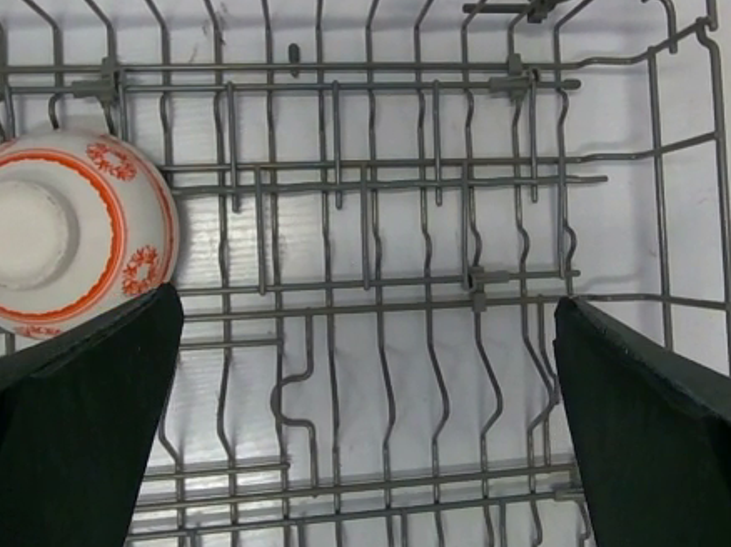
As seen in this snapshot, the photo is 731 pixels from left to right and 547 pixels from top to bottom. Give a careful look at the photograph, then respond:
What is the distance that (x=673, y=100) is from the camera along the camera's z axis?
0.402 metres

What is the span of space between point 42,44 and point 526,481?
37.6cm

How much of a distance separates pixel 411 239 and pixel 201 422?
0.158 m

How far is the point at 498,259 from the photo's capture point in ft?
1.282

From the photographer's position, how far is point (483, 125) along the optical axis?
388mm

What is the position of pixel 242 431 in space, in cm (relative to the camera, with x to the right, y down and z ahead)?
(-6.9, 8.9, 37.8)

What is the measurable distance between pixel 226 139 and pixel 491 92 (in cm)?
16.0

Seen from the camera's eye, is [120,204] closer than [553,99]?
Yes

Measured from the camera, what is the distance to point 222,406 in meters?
0.375

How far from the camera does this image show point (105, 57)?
1.196 feet

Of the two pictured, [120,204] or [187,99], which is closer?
[120,204]

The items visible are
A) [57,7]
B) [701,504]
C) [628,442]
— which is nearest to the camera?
[701,504]

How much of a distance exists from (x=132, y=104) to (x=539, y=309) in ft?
0.871

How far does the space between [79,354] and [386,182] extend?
0.942 feet

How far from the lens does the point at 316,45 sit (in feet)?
1.234

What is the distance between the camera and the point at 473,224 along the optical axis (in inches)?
15.25

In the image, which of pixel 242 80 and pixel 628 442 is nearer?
pixel 628 442

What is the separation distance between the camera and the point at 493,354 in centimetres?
39.2

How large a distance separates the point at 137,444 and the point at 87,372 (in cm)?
2.8

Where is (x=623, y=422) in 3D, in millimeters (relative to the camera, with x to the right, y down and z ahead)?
(41, 24, 105)

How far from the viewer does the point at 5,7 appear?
0.358 m

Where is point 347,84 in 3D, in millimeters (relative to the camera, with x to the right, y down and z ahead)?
(-10, -110, 375)

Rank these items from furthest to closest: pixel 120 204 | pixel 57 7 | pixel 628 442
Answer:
pixel 57 7 → pixel 120 204 → pixel 628 442
